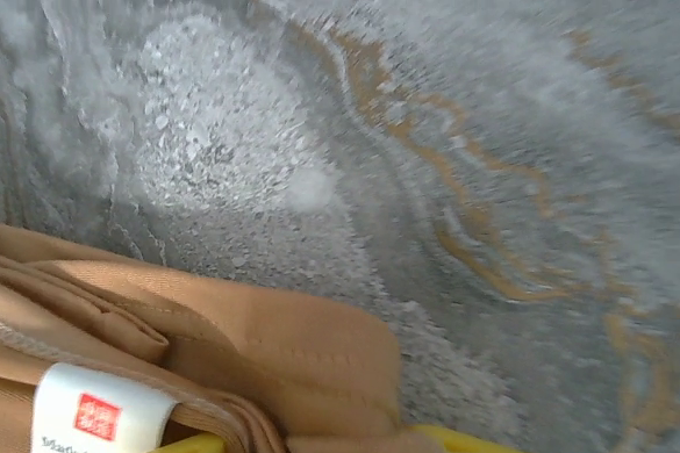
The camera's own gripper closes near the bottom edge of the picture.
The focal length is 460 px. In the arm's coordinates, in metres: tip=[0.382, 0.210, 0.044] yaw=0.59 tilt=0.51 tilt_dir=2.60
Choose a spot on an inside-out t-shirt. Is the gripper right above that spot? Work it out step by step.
Inside-out t-shirt: pixel (291, 359)
Going straight down, the gripper lands at: (320, 449)
Error right in the picture ≈ -0.006 m
Error up in the picture ≈ 0.017 m
Picture right, in the arm's axes = (cos(yaw), sin(yaw)) = (cos(0.59), sin(0.59)) = (0.831, 0.556)
Picture up, in the arm's axes = (-sin(yaw), cos(yaw)) = (-0.556, 0.831)
Move = error right × picture right + error up × picture up = -0.006 × (0.831, 0.556) + 0.017 × (-0.556, 0.831) = (-0.014, 0.011) m
Goal = tip + move = (0.382, 0.210) + (-0.014, 0.011) = (0.368, 0.221) m
Length of the move = √((-0.014)² + 0.011²) = 0.018 m
Lined up (within 0.02 m)? 0.018 < 0.02, so yes
